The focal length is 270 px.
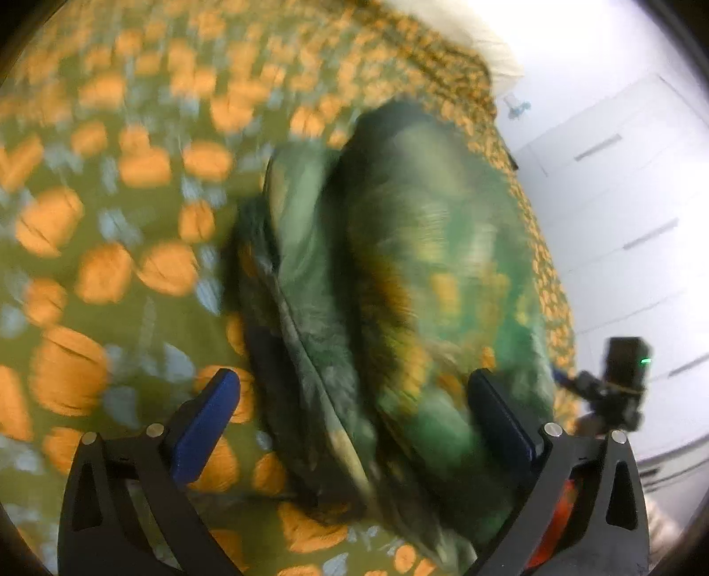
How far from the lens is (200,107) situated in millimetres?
181

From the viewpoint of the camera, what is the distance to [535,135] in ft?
5.45

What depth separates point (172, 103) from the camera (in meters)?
0.16

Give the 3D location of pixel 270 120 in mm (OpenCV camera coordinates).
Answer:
(-83, -175, 226)

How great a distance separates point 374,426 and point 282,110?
0.30 m

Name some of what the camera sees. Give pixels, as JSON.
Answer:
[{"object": "green patterned garment", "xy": [399, 275]}, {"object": "white pillow", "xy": [465, 31]}]

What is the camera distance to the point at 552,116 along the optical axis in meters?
1.43

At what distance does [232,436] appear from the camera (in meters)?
0.14

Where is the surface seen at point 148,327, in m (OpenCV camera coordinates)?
(-0.114, 0.018, 0.121)

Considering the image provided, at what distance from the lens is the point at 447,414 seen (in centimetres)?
9.2

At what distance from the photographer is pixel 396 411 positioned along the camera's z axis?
0.321 ft

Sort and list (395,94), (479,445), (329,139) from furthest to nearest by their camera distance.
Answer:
(395,94)
(329,139)
(479,445)

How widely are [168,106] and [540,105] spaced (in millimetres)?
2416

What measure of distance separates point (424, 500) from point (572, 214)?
213.2 cm

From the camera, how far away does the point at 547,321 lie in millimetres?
630

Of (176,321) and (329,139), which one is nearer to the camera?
(176,321)

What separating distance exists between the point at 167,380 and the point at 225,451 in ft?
0.17

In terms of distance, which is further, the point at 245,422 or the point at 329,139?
the point at 329,139
